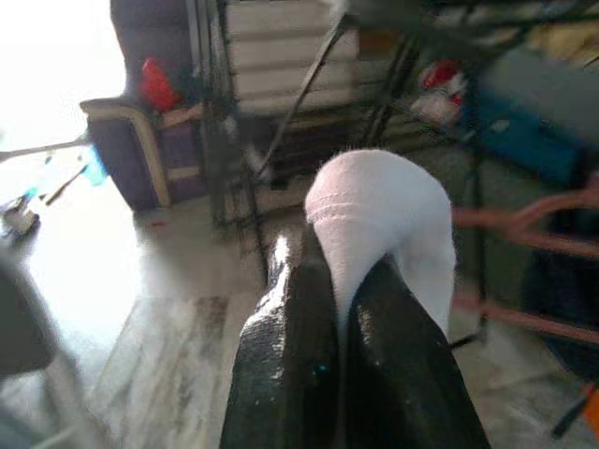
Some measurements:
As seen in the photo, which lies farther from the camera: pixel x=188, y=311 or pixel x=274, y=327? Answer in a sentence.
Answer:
Pixel x=188, y=311 is the farther one.
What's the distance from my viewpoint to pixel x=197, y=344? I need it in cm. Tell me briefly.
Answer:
Depth: 105.4 centimeters.
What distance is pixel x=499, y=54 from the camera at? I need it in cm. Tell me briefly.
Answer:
Approximately 19.6 centimeters.
